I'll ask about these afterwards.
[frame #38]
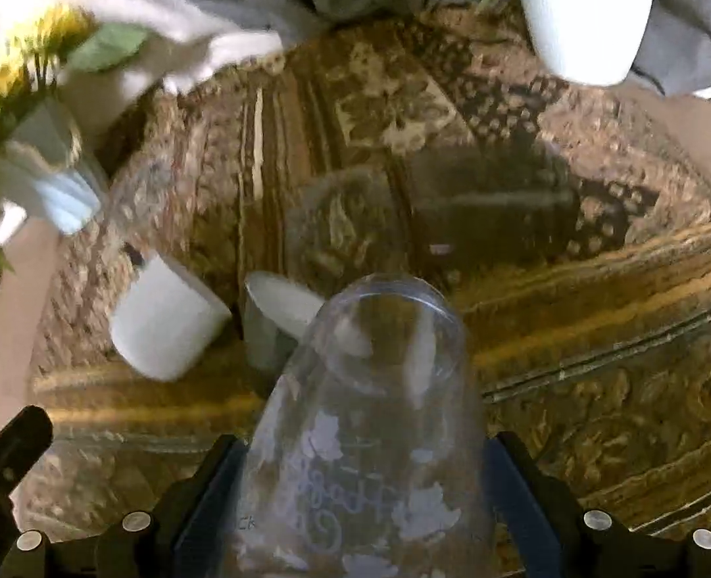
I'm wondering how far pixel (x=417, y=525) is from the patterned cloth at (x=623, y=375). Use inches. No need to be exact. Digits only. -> 7
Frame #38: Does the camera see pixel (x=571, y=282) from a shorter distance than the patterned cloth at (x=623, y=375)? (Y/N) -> N
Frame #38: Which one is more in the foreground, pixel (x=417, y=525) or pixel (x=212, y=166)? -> pixel (x=417, y=525)
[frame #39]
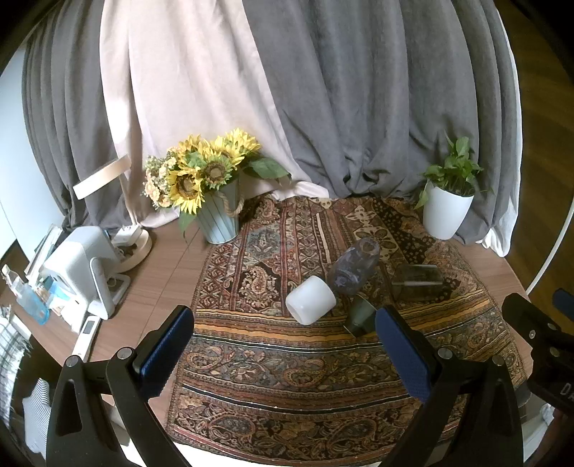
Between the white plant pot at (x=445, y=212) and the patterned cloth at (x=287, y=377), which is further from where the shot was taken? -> white plant pot
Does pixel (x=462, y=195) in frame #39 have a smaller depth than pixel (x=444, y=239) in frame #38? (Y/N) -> N
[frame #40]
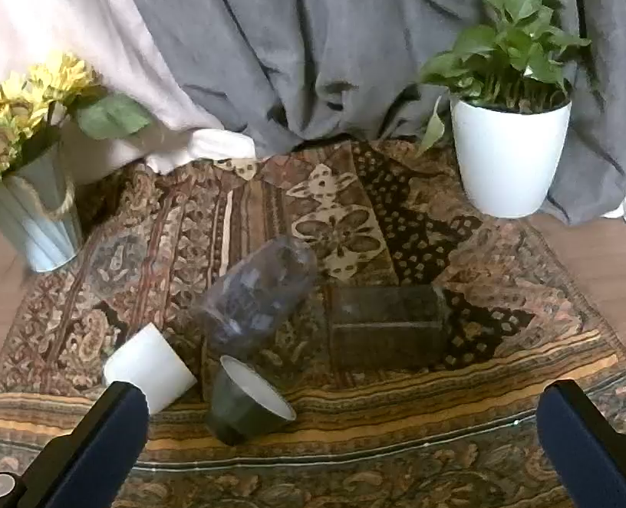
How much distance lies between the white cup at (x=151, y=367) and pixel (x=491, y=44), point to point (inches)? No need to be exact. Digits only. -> 17
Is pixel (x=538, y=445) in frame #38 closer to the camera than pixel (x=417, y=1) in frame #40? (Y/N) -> Y
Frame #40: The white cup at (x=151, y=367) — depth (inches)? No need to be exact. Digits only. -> 15
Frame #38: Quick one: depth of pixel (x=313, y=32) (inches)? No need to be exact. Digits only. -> 17
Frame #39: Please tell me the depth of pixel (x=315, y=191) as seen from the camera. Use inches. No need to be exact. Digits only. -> 25
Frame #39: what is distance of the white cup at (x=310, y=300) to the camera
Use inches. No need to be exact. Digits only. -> 13
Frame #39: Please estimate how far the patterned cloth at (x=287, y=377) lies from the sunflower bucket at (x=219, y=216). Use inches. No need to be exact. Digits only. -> 15
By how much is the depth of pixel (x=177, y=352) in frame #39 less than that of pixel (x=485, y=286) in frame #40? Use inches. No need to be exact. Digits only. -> 15
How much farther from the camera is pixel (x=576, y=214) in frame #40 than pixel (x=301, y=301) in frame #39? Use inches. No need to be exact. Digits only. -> 6
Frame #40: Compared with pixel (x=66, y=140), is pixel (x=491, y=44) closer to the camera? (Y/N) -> Y
